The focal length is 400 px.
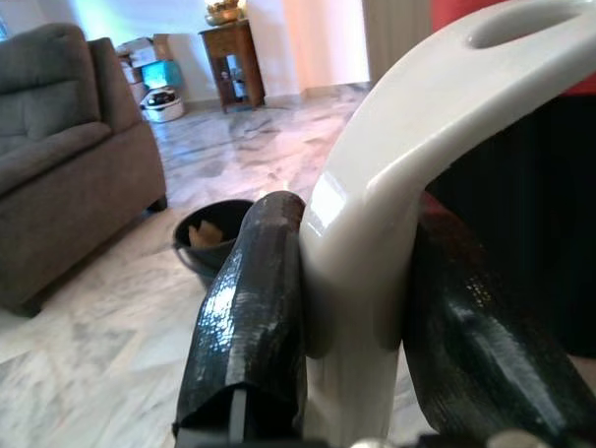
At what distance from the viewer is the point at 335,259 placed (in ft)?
0.207

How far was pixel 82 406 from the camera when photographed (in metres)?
1.091

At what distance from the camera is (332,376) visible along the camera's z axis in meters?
0.081

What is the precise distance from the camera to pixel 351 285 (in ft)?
0.212

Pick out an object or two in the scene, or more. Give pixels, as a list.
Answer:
- long-handled dustpan (378, 213)

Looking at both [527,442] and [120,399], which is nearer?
[527,442]

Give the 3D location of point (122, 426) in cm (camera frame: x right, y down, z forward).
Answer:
(-44.2, 51.1, 101.1)

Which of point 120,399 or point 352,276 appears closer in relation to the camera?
point 352,276

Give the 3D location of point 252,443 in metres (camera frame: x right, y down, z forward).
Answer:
(-0.009, 0.042, 0.076)

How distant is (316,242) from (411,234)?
1.5 cm

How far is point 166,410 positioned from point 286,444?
1.094m

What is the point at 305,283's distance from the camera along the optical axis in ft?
0.231

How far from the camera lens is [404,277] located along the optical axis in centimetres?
6.6

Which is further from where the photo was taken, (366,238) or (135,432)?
(135,432)

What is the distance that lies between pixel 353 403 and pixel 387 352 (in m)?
0.016

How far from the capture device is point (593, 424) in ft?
0.230

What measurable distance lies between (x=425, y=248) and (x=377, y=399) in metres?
0.045

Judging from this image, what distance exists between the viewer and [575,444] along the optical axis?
6.9 cm
